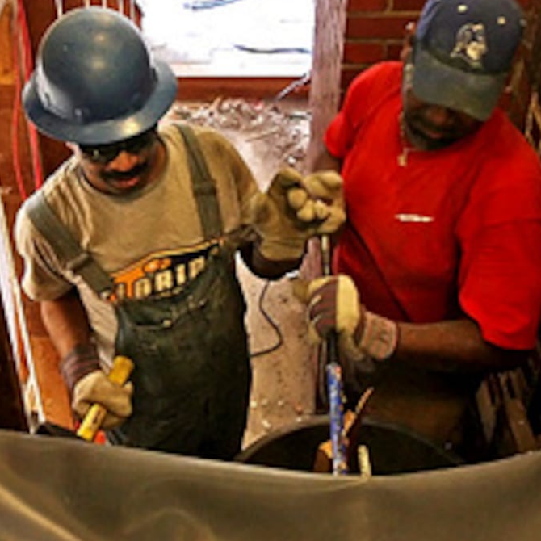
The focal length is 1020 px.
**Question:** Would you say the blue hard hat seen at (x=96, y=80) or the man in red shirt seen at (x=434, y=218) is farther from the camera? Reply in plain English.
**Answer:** Measured from the camera, the farther of the blue hard hat seen at (x=96, y=80) and the man in red shirt seen at (x=434, y=218) is the man in red shirt.

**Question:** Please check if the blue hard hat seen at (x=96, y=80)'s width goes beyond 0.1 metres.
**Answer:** Yes.

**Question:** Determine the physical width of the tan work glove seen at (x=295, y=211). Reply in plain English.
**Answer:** The span of the tan work glove seen at (x=295, y=211) from edge to edge is 0.14 metres.

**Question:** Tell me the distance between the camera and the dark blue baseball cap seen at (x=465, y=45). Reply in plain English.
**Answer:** The range from the camera to the dark blue baseball cap seen at (x=465, y=45) is 1.77 metres.

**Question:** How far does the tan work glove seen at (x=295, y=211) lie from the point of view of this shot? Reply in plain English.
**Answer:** The distance from the camera to the tan work glove seen at (x=295, y=211) is 1.96 metres.

